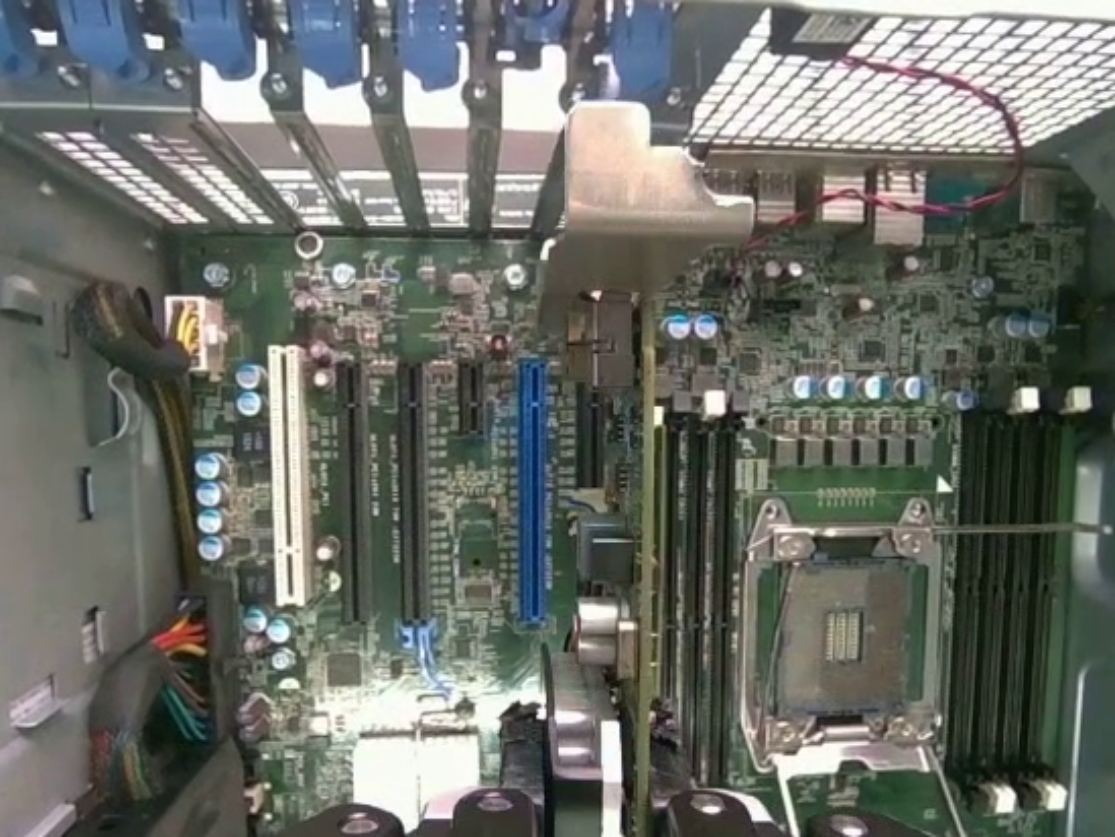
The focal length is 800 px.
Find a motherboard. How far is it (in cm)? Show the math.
Location: (415, 466)
Endpoints: (199, 537), (1062, 551)
Apparent size = sqrt((1062 - 199)^2 + (551 - 537)^2) = 863 px
Physical size ≈ 31.5 cm
Depth = focal length * physical size / apparent size = 800 * 31.5 / 863 = 29.2 cm
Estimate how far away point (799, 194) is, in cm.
26.9
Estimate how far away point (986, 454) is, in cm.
29.6
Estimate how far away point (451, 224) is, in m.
0.260
